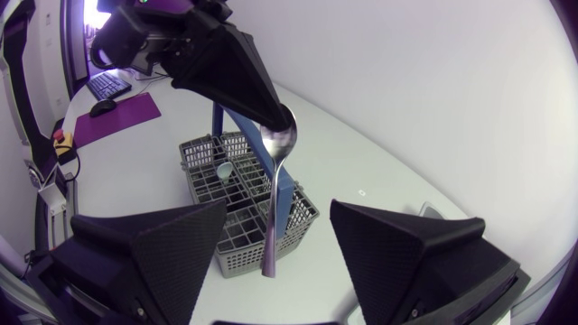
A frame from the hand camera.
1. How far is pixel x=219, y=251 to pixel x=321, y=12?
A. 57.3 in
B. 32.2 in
B. 32.2 in
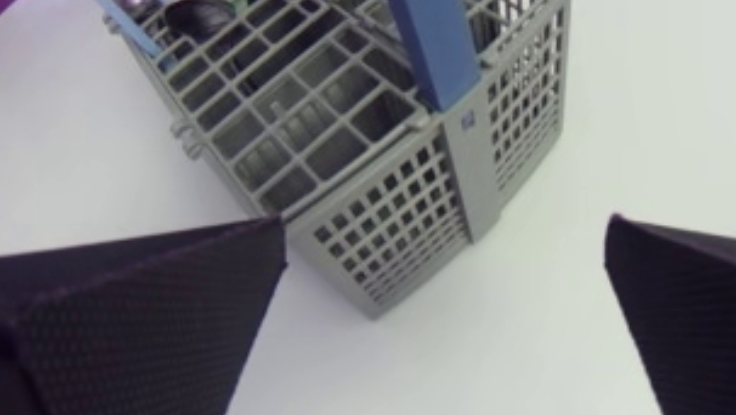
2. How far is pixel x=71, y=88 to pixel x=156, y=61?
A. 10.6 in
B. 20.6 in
A. 10.6 in
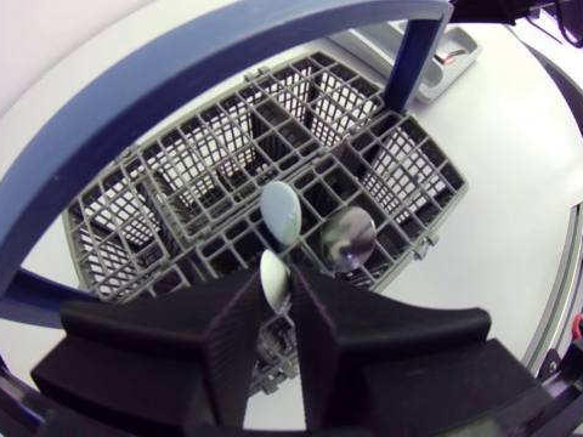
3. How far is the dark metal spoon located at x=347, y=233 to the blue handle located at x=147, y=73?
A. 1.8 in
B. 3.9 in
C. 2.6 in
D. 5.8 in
B. 3.9 in
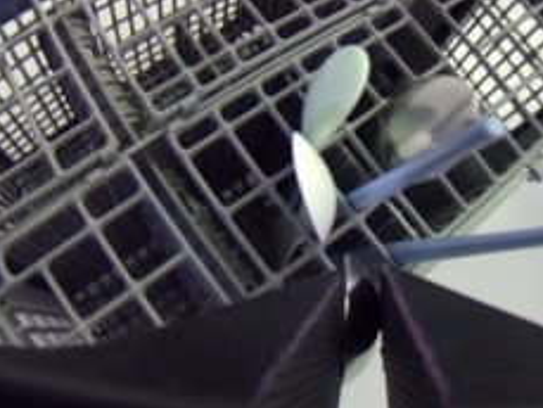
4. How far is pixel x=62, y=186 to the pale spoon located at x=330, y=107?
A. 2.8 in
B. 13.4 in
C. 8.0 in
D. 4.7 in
A. 2.8 in
